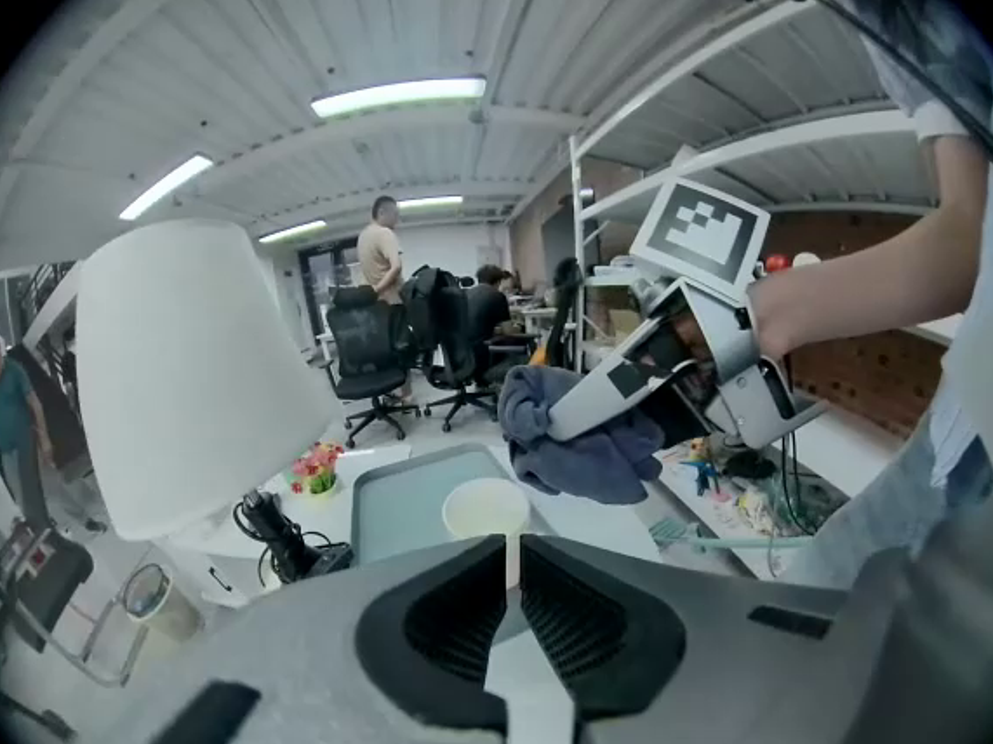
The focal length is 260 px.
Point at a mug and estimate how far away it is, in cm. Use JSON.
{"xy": [487, 506], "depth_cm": 24.2}
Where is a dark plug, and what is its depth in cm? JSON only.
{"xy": [282, 539], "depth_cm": 19.6}
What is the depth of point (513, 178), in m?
3.23
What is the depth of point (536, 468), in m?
0.18
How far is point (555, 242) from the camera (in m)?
2.21
